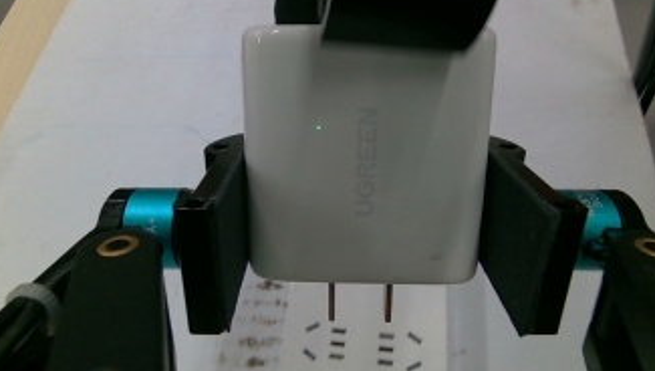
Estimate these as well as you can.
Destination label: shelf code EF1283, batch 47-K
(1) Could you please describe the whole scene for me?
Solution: Black gripper fingers with shiny blue joints hold a white, rounded, square-looking charger in the middle of the view. Its two prongs point toward a white panel with dark slots, which rests on a pale surface. A strip of light brown is visible in the upper left corner.
(2) The spot at (309, 121) — depth in cm?
Solution: 8.8
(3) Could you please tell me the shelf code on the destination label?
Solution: EF1283
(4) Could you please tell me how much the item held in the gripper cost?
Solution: I can't tell from the photo.
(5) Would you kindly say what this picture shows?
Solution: A gripper with black fingers is holding a white UGREEN charger, prongs pointing down, above a white panel with socket slots.
(6) Of the white charger at (361, 158) and the spot at (502, 47), which lies nearer to the camera?
Solution: white charger at (361, 158)
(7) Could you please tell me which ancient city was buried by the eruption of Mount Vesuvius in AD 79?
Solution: Pompeii
